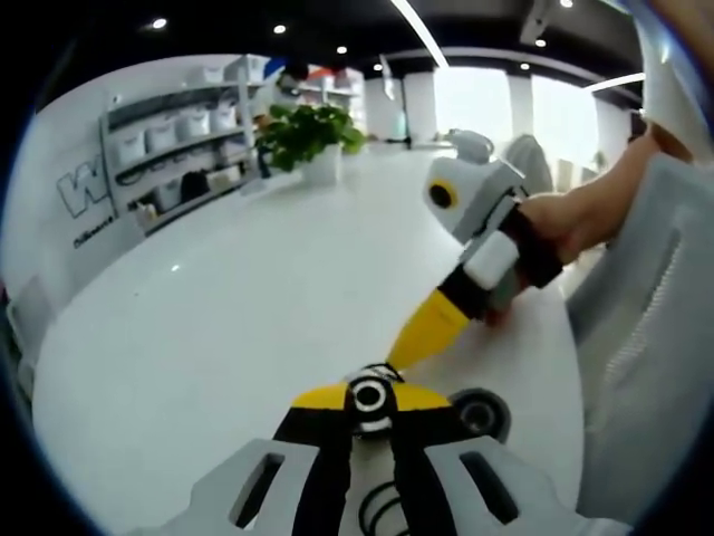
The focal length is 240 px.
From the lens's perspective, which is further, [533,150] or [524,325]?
[533,150]

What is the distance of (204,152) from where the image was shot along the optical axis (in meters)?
1.962

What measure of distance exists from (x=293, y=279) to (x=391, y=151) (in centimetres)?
171.3

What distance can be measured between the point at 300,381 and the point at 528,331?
0.601 feet

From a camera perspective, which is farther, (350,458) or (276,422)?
(276,422)

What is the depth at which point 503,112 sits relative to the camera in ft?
10.963

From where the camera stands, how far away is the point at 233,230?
18.12 inches

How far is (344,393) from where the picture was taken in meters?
0.092

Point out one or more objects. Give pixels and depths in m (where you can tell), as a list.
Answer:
- rings [385, 513]
- potted green plant [307, 131]: 0.608 m

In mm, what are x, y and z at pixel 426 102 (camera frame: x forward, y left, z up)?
(3934, -1304, 3613)

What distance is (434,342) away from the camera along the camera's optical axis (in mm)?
120

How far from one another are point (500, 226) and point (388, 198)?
39.3cm

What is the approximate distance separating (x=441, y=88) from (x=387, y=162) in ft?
14.508

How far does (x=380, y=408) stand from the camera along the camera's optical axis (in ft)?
0.302

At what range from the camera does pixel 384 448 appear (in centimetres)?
10.6

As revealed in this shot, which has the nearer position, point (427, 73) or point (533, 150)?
point (533, 150)

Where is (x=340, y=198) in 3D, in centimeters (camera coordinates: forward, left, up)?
(54.8, 5.7, 18.1)

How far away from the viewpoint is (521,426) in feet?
0.322
